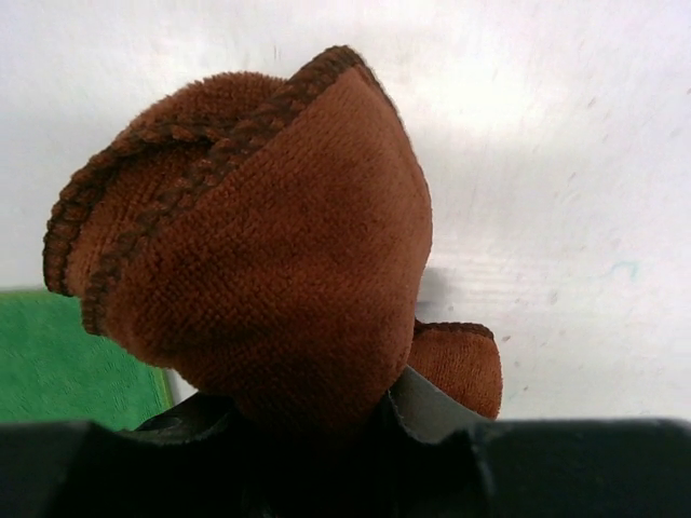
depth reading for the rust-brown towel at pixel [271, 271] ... 75 mm
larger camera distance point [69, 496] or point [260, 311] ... Point [260, 311]
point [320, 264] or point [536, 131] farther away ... Point [536, 131]
